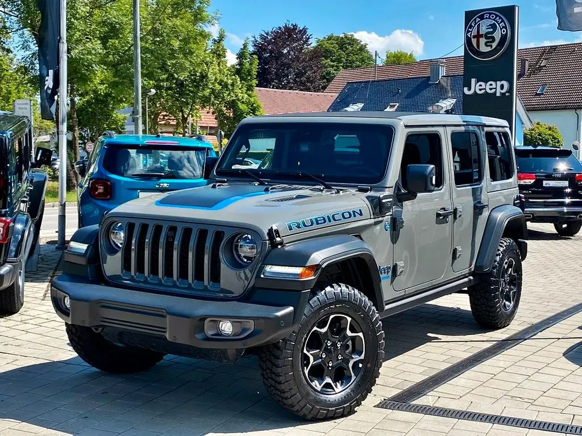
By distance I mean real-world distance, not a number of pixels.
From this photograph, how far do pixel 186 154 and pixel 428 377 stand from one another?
16.6ft

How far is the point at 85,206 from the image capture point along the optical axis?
938 cm

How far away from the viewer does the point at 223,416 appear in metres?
4.96

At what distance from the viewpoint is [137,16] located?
22.6 metres

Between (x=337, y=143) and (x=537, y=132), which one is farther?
(x=537, y=132)

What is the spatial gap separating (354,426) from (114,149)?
19.3 ft

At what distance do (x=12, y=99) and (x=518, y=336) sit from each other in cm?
2677

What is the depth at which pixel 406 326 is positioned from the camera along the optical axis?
7.64 m

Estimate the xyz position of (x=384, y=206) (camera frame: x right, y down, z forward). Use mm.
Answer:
(667, -83, 5473)

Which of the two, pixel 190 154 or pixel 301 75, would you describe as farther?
pixel 301 75

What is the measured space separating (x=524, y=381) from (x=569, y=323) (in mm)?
2341

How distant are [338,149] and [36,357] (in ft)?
9.93

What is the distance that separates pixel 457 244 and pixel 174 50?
21.2 meters

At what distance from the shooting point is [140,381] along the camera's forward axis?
18.9ft

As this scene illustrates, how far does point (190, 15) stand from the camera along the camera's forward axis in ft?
85.8

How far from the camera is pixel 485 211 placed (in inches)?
276

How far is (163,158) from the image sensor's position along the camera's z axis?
380 inches

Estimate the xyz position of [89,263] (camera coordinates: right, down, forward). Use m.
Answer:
(-1.36, 0.31, 5.18)

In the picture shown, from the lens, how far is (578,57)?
50469 mm

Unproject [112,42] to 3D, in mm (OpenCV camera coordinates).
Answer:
(-5764, -5672, 24719)

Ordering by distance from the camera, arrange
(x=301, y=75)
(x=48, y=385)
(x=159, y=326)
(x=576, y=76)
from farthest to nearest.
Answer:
1. (x=301, y=75)
2. (x=576, y=76)
3. (x=48, y=385)
4. (x=159, y=326)

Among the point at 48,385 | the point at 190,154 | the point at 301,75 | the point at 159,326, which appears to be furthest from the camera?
the point at 301,75

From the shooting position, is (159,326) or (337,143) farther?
(337,143)
